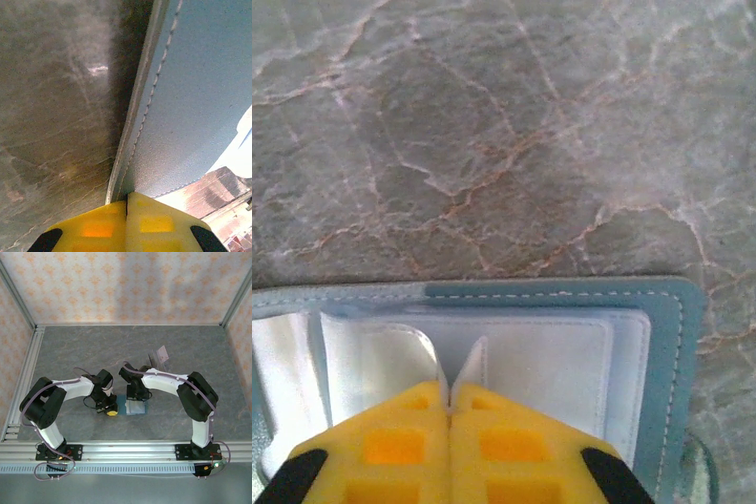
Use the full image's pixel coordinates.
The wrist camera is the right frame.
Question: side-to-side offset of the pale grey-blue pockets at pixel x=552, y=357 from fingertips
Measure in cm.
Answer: right: 2 centimetres

